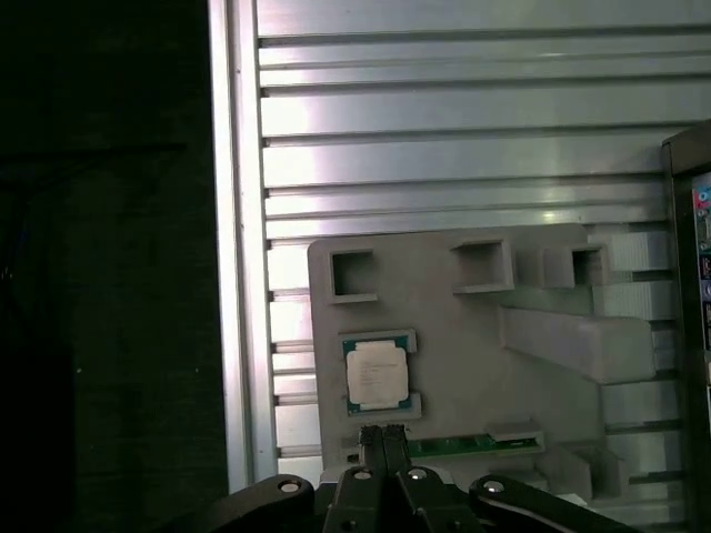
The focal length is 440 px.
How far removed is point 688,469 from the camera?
33.6 centimetres

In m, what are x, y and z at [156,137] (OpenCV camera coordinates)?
(-0.526, -0.360, 1.162)

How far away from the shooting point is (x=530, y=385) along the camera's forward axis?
0.336 meters

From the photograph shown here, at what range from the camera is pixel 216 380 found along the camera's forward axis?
3.784ft

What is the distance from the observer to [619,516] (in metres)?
0.344

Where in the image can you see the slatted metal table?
(444, 133)

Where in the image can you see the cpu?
(377, 374)

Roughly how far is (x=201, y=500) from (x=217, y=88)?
44.50 inches

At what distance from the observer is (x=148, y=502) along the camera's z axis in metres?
1.138

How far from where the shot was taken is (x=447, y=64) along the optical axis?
1.139ft

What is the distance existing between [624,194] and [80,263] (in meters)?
1.240

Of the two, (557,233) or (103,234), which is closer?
(557,233)

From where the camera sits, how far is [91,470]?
3.726 feet

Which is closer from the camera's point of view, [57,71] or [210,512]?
[210,512]

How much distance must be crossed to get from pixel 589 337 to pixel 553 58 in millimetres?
255

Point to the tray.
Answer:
(467, 322)

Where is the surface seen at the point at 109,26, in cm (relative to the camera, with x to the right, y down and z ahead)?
(-65.5, -66.1, 116.5)

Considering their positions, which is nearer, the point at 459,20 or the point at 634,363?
the point at 634,363

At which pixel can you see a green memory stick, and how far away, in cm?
(467, 448), 31.5 cm

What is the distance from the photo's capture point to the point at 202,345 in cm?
115.6

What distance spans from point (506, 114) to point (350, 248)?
171 mm
